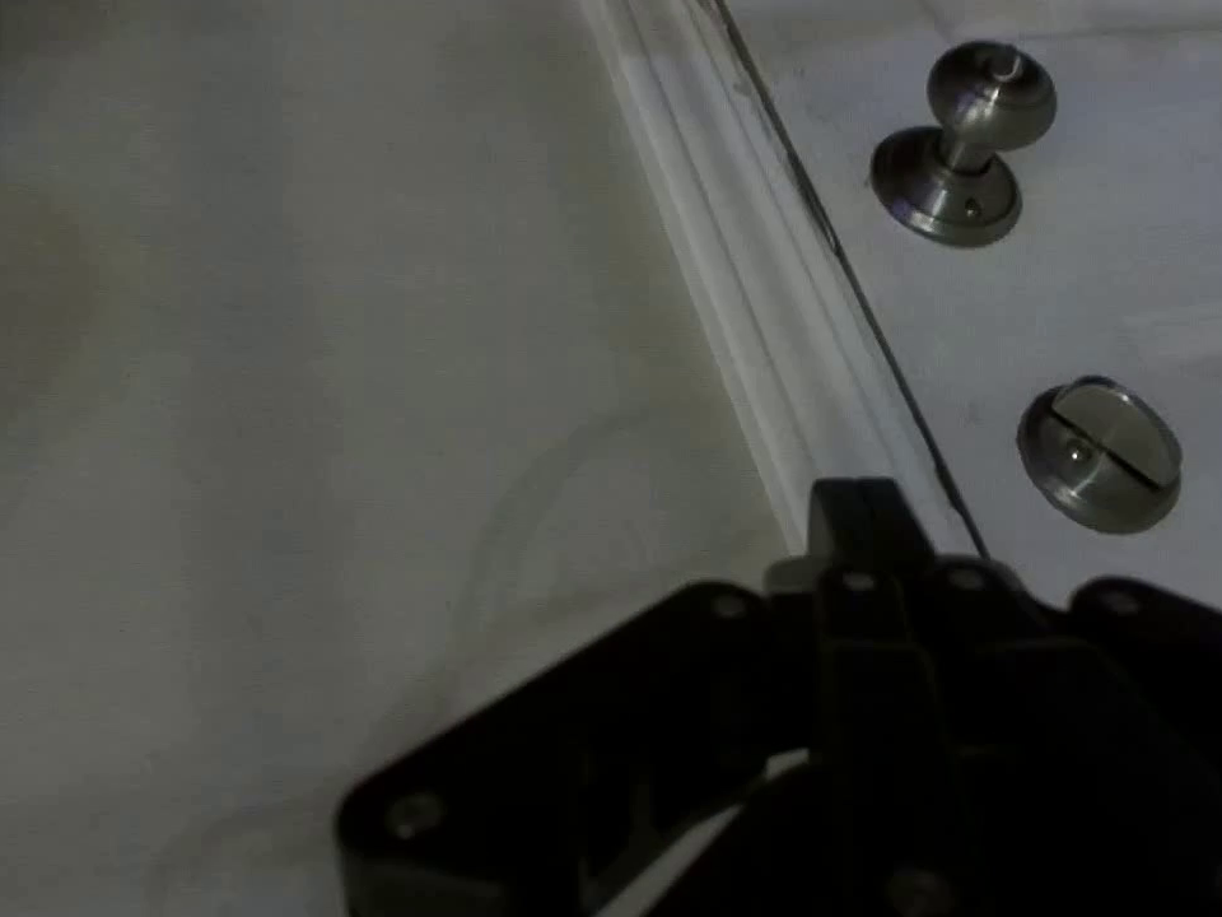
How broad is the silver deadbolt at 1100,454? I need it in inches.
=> 2.5 in
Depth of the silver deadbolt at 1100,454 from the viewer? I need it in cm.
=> 34.7 cm
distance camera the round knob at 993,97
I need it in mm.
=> 357 mm
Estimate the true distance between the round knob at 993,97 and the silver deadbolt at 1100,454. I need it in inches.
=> 5.6 in
